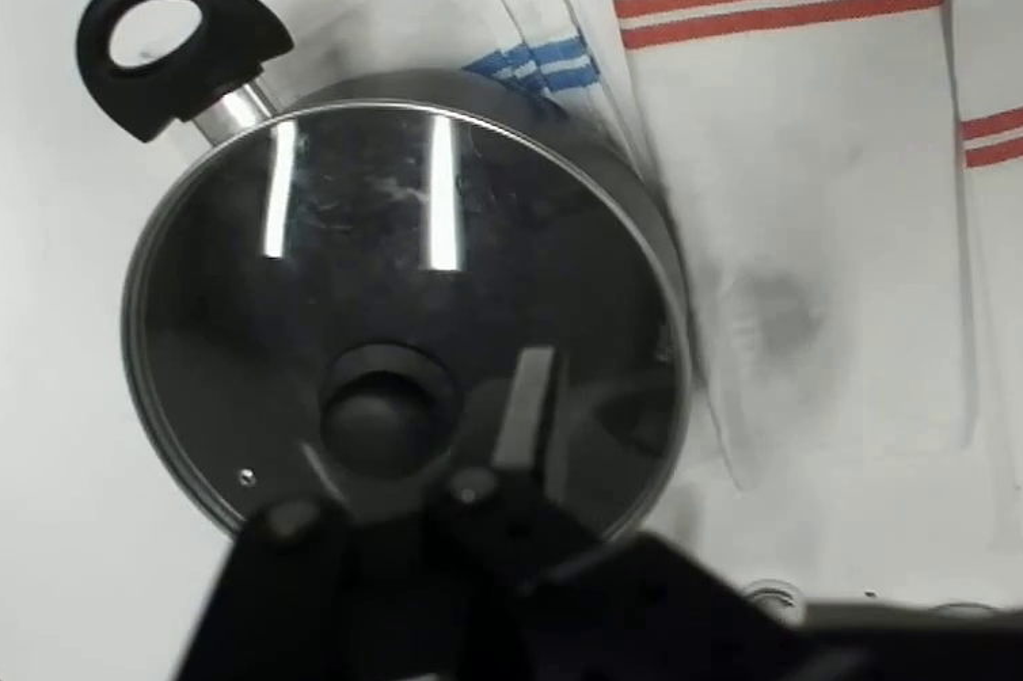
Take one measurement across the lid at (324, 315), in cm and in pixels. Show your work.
Physical size: about 23.6 cm
Endpoints: (126, 314), (668, 318)
Size in pixels = sqrt((668 - 126)^2 + (318 - 314)^2) = 542 px
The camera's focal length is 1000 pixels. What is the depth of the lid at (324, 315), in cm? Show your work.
Depth = focal length * physical size / size in pixels = 1000 * 23.6 / 542 = 43.5 cm
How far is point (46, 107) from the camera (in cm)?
50.6
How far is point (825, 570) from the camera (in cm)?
59.0
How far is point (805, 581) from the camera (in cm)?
59.5
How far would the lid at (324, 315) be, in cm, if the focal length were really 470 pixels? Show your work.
Depth = focal length * physical size / size in pixels = 470 * 23.6 / 542 = 20.5 cm
